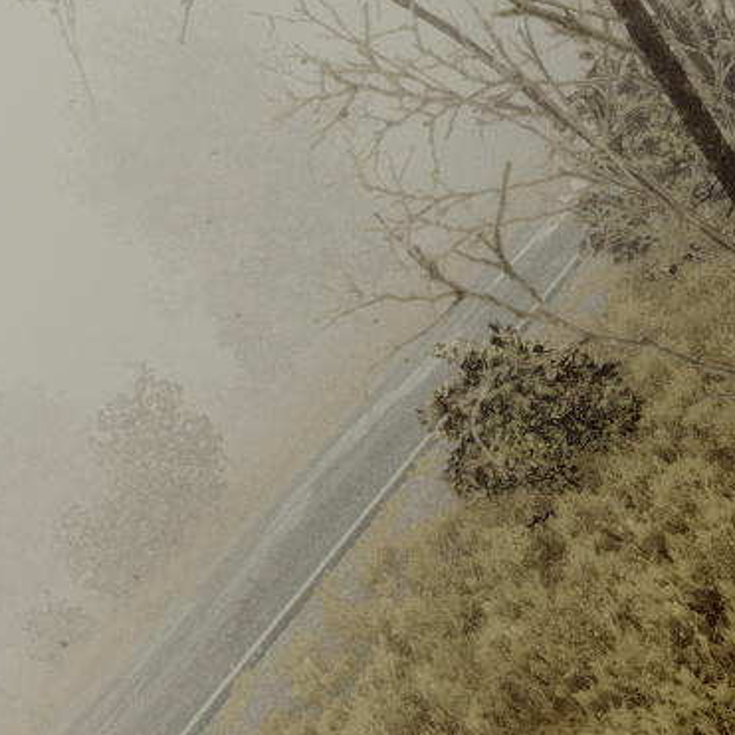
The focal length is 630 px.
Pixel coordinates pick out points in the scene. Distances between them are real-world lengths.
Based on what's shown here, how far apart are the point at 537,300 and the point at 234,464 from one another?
23.5m

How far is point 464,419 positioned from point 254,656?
5814mm

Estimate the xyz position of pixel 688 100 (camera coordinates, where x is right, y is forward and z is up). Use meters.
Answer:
(1.93, 4.03, 1.59)

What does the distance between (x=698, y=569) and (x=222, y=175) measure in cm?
3017

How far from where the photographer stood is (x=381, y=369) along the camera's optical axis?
21980 millimetres

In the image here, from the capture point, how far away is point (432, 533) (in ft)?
27.1

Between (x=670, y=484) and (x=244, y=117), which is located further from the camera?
(x=244, y=117)

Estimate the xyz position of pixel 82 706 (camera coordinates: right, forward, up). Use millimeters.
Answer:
(-7239, 15193, -8619)

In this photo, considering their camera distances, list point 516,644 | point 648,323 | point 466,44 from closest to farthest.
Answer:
point 516,644 < point 466,44 < point 648,323

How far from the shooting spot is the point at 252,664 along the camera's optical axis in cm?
952

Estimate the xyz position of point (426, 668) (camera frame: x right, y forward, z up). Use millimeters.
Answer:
(583, 6045, -3001)

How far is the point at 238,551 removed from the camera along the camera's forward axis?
15.1 meters

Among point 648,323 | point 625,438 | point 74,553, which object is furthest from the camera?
point 74,553

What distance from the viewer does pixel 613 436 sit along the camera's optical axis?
677 centimetres

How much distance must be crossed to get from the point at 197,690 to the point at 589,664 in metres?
7.52

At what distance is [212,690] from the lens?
9.57 metres

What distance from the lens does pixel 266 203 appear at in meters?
28.9

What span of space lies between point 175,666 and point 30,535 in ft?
72.8

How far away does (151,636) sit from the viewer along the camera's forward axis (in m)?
15.0

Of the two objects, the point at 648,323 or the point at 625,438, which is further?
the point at 648,323

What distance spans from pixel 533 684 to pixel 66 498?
29.9 metres

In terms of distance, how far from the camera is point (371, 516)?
1090 cm

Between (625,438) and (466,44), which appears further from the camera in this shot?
(625,438)
